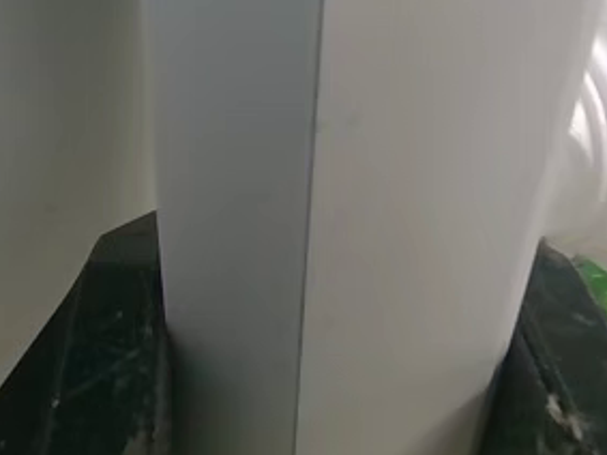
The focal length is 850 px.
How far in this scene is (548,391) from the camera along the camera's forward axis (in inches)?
2.54

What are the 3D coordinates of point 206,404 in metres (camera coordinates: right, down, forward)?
(-0.008, 0.015, 0.071)

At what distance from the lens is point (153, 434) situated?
62mm

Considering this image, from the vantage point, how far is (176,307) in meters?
0.067

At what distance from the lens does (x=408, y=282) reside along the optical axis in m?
0.062

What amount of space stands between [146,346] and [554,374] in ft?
0.102

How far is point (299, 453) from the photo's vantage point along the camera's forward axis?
70mm

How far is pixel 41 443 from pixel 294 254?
2.2 centimetres

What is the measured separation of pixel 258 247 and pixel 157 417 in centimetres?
1.5

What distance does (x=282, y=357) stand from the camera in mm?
65

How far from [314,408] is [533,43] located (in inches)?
1.26

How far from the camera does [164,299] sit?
71mm

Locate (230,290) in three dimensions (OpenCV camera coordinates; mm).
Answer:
(-6, 5, 63)

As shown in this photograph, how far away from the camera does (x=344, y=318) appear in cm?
6.3

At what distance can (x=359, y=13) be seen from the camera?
5.2 centimetres

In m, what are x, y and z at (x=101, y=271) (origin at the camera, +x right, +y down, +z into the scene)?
(-0.018, 0.004, 0.074)
